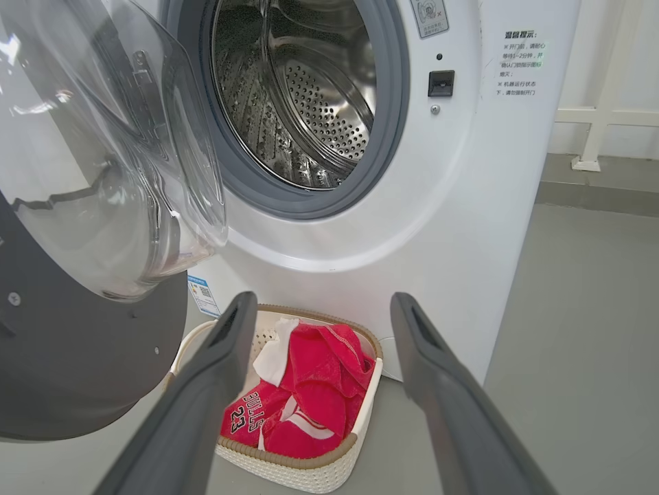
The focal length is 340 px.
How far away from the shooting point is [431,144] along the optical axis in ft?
1.189

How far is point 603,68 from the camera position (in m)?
1.014

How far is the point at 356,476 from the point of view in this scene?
1.529ft

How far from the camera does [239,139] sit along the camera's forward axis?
1.883 ft

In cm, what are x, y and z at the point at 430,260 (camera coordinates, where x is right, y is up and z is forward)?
(12.0, -1.7, 41.1)

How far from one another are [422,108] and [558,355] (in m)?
0.535

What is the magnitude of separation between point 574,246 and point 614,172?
377mm

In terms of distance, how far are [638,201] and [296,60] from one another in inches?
39.11

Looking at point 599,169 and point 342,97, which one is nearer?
point 342,97

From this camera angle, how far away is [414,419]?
531 mm

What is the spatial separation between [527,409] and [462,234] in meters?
0.358

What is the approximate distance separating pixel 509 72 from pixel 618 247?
839 millimetres

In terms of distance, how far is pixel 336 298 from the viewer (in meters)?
0.525

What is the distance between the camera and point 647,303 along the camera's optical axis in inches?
27.39

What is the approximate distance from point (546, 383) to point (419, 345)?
0.626m

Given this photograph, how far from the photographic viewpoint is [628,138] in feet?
3.682

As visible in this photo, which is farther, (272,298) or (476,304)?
(272,298)

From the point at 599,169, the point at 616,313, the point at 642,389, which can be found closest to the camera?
the point at 642,389

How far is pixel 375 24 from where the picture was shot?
0.325 meters

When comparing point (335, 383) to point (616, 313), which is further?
point (616, 313)

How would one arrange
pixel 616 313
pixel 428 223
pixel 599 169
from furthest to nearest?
pixel 599 169 → pixel 616 313 → pixel 428 223

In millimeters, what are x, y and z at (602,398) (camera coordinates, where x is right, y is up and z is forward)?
(442, -243, 533)

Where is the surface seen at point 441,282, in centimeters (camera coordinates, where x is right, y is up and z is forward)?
(13.7, -4.3, 42.0)
